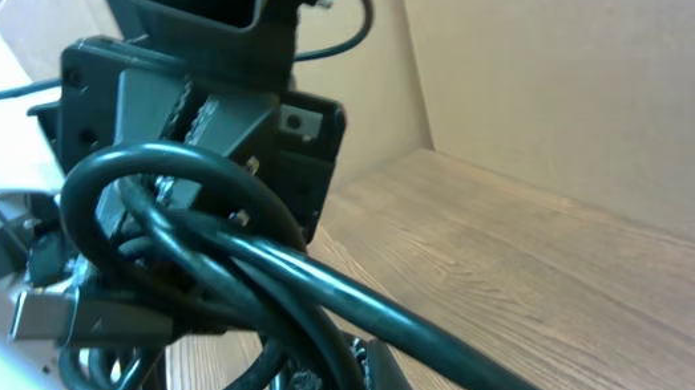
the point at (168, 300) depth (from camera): 4.4 in
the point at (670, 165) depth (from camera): 22.7 in
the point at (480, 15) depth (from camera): 31.5 in
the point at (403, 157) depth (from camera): 46.1 in
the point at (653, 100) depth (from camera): 22.3 in
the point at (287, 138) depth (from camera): 6.9 in
